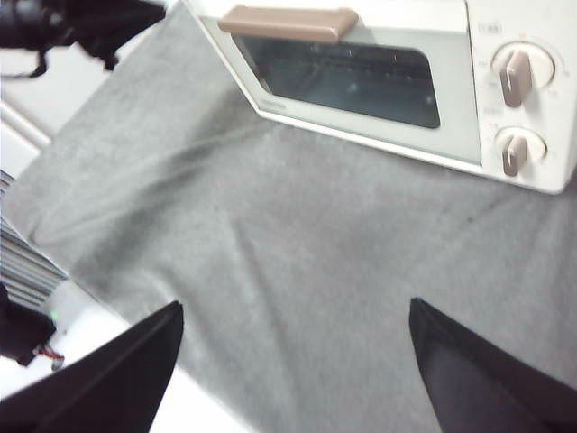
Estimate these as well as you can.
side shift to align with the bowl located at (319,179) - no bowl visible
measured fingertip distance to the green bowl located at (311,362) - not in frame
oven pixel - (456,107)
